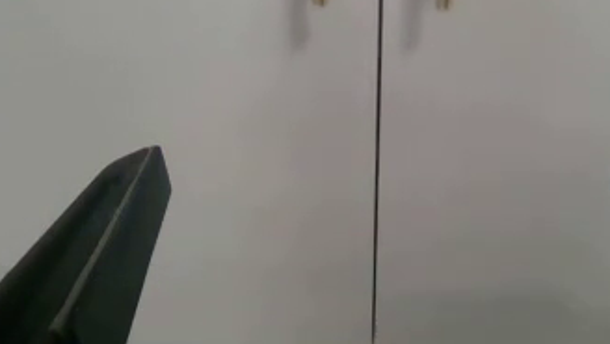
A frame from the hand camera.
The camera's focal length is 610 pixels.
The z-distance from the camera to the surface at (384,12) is 431mm.
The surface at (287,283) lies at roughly 650mm from the camera.
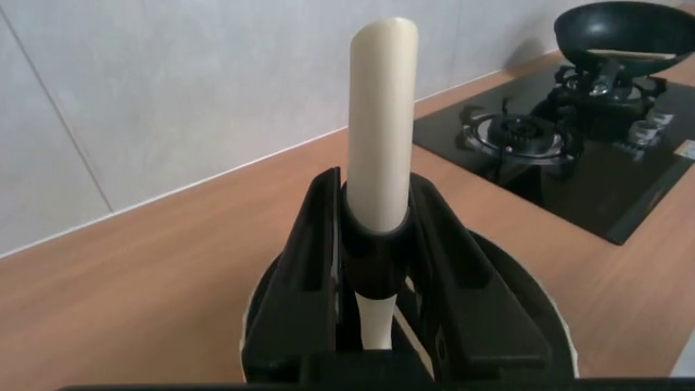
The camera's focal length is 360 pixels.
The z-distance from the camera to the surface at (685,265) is 375mm.
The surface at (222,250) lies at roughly 476mm from the camera.
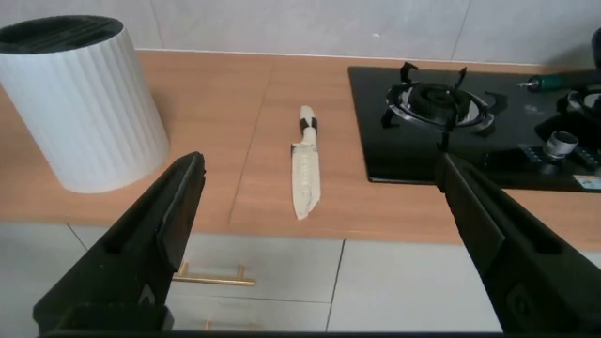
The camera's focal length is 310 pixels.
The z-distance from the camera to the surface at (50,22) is 394mm.
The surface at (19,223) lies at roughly 419mm from the camera.
